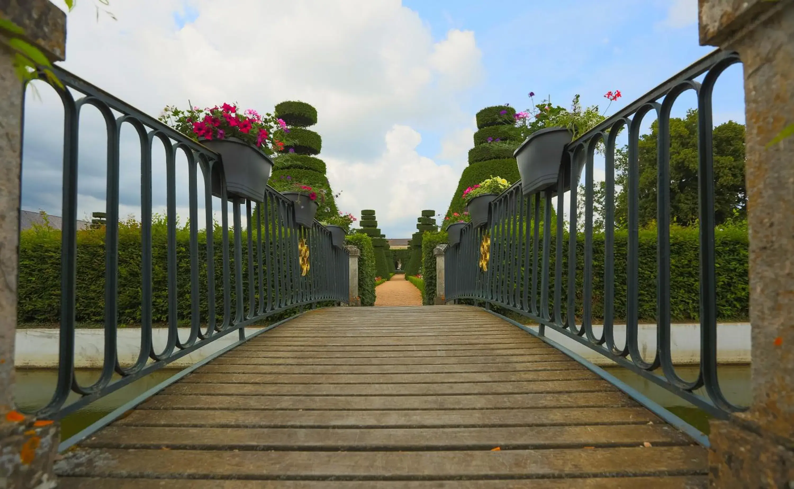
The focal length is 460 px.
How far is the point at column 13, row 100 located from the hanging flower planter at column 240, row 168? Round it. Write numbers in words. one hundred eight centimetres
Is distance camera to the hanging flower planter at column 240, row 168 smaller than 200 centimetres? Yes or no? no
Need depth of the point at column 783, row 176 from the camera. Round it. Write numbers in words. one hundred thirty-two centimetres
